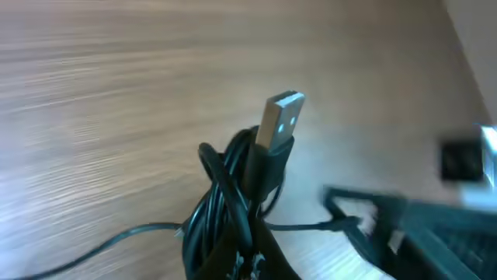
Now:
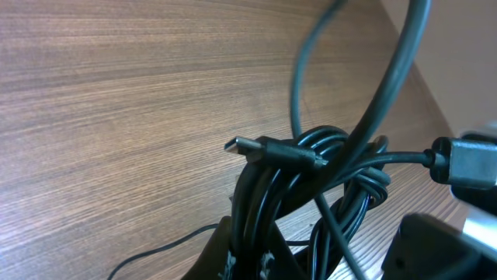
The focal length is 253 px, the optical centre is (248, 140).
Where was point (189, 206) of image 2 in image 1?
hidden
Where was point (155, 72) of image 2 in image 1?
[224, 43]
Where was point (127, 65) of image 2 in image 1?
[198, 34]
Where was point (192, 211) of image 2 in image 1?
hidden
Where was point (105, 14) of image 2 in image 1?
out of view
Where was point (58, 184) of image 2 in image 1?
[140, 146]
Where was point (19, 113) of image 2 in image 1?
[105, 75]
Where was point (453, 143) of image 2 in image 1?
moved
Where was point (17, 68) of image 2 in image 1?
[103, 30]
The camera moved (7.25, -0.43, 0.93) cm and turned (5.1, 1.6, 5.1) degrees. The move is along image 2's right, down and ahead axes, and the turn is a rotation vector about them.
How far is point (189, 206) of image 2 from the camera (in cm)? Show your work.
Match in image 1: hidden, so can't triangulate
Depth by eye ≈ 30.4 cm
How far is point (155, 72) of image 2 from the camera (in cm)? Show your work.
Match in image 1: (224, 43)
Lens distortion: small
Corrected for the turn = (224, 43) rotated by (-5.1, -1.6, -5.1) degrees = (210, 70)
Shift in x = 210 − 155 = 55 px
Pixels from centre = 210 − 248 = -38 px
Depth = (focal length × move right − pixels from centre × move ahead) ÷ shift = (253 × 7.25 − (-38) × 0.93) ÷ 55 = (1834.25 − (-35.34)) ÷ 55 = 1869.59 ÷ 55 = 34.0 cm
